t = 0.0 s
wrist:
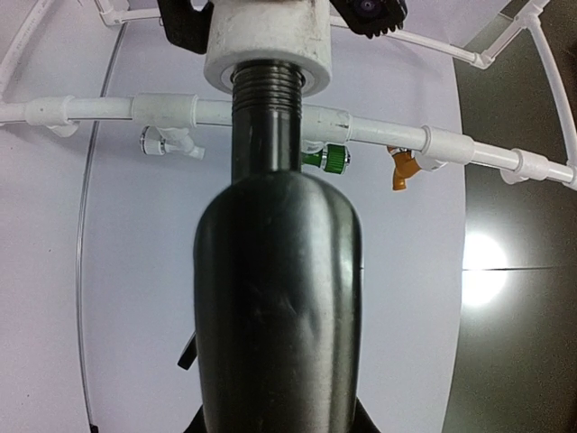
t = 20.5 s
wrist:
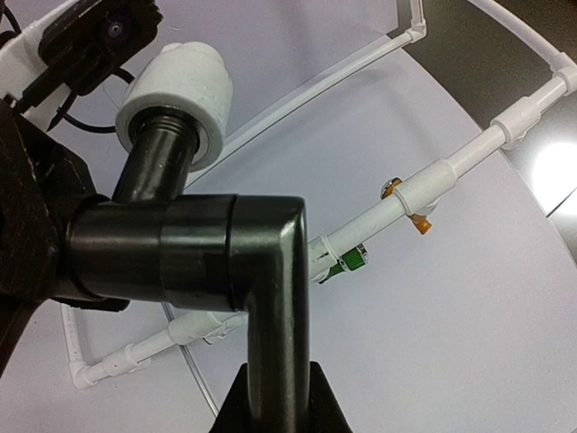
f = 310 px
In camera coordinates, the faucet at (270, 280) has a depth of 0.058 m.
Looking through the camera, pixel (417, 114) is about 0.702 m away.
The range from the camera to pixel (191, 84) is 0.082 m.
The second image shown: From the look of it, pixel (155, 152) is 0.075 m from the camera.
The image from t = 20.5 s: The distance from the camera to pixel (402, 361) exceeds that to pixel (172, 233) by 0.528 m.
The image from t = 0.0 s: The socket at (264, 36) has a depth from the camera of 0.069 m.
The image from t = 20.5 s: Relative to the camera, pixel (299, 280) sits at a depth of 0.060 m.
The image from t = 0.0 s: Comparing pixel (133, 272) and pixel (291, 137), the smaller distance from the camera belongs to pixel (291, 137).
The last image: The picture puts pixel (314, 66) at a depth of 0.786 m.
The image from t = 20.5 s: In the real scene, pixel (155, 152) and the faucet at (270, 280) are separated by 0.046 m, point to point.
